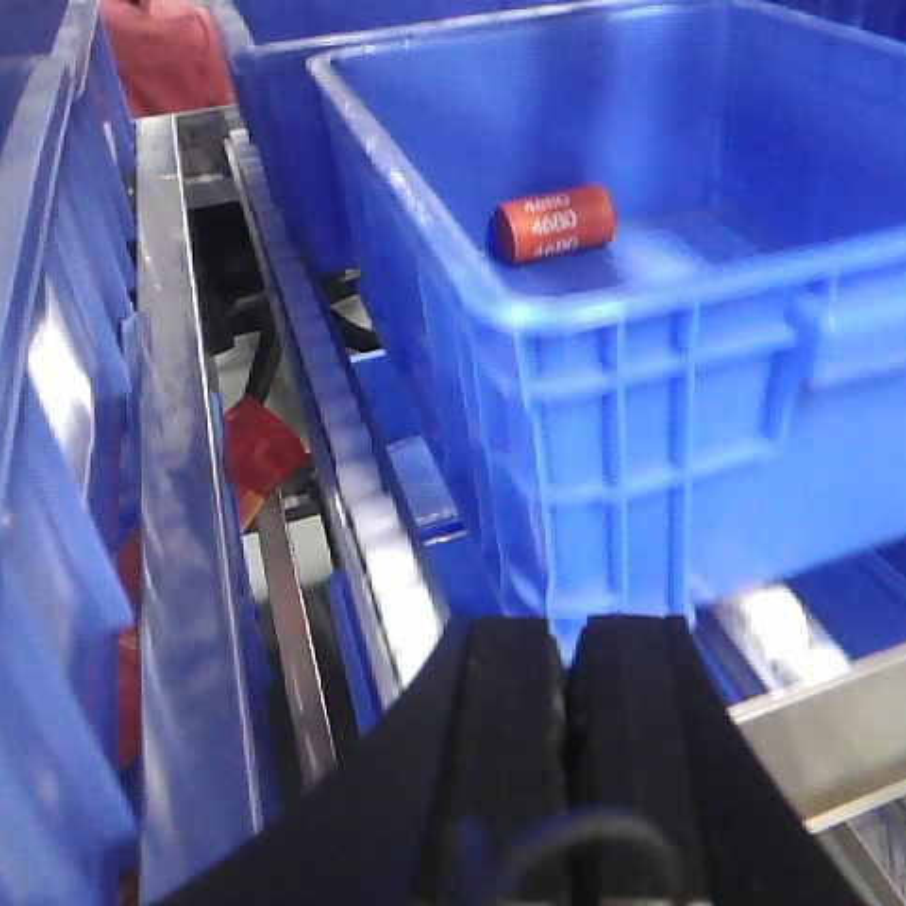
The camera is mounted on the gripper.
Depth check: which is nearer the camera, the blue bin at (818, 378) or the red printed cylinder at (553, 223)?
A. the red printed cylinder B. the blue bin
B
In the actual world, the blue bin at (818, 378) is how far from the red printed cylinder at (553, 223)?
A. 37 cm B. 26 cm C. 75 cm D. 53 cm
A
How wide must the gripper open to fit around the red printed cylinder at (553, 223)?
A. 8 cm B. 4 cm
B
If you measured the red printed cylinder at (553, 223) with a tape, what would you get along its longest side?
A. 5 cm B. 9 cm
B
